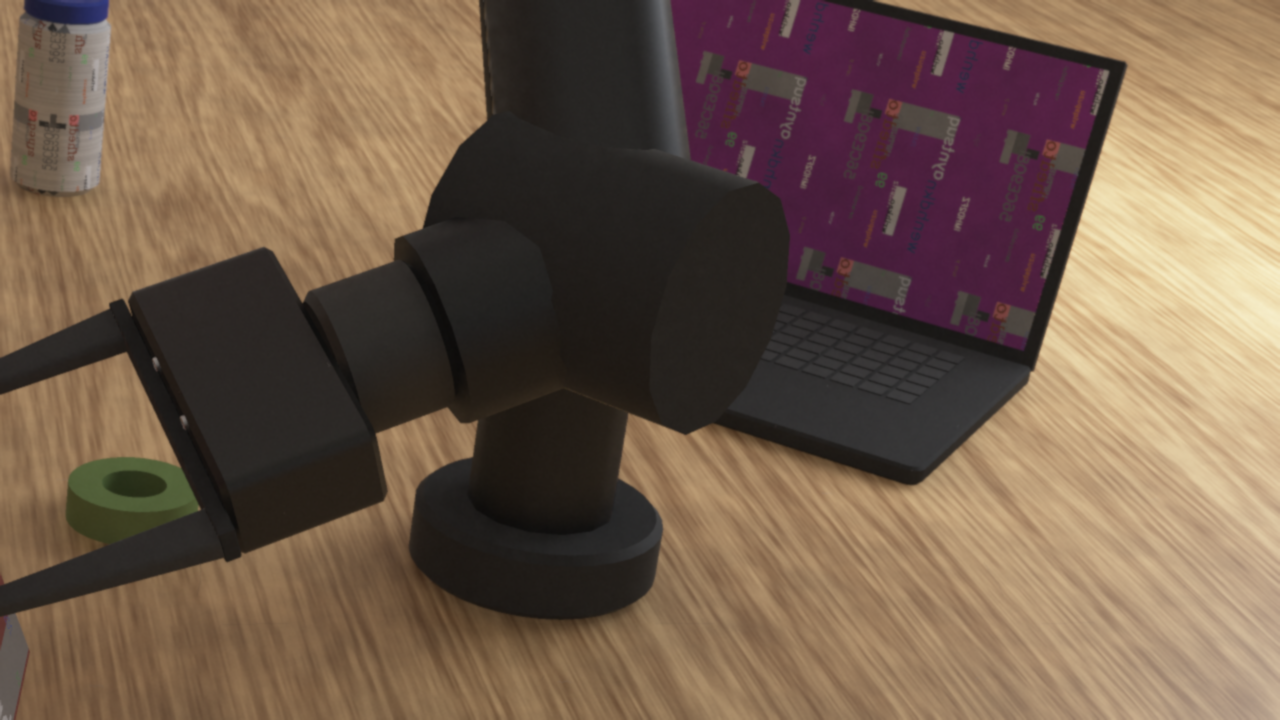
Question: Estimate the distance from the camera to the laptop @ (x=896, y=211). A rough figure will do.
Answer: ~163 cm

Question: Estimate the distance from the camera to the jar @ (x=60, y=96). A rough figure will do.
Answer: ~162 cm

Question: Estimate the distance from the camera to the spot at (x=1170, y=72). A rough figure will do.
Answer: ~259 cm

